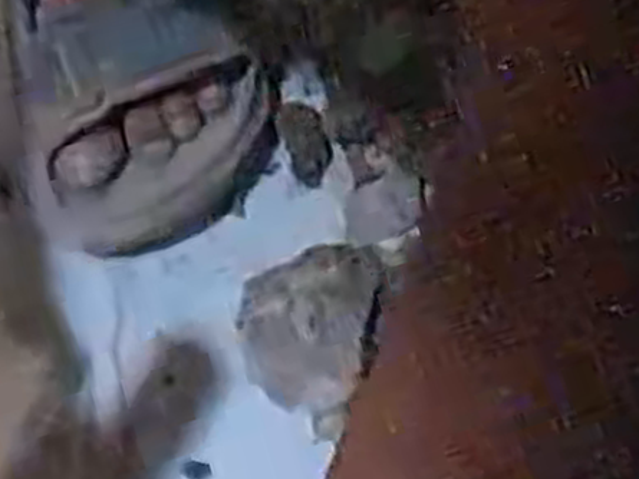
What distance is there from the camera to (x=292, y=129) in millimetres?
509

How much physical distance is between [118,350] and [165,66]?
0.399ft

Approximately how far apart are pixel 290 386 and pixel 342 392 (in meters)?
0.021

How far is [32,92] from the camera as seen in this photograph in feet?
1.587

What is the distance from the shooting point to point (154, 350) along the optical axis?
1.552 ft

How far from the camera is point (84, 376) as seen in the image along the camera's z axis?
465 millimetres

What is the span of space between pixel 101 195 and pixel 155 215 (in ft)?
0.083

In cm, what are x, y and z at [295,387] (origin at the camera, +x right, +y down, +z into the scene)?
(-1.0, 5.8, 44.5)

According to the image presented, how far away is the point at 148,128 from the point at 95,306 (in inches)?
3.08

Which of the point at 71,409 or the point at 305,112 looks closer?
the point at 71,409

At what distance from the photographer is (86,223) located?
47.9cm

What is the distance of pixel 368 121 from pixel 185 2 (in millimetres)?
97

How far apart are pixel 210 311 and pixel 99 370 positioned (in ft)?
0.166

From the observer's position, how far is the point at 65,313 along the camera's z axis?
0.474m

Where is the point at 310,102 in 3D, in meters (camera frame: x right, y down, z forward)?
(-0.004, -0.063, 0.514)

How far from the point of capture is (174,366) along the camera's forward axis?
18.40 inches

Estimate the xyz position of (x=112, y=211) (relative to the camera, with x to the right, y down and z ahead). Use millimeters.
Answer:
(-88, -12, 479)

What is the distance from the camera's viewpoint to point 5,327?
0.476 m

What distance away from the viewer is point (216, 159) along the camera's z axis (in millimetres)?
480
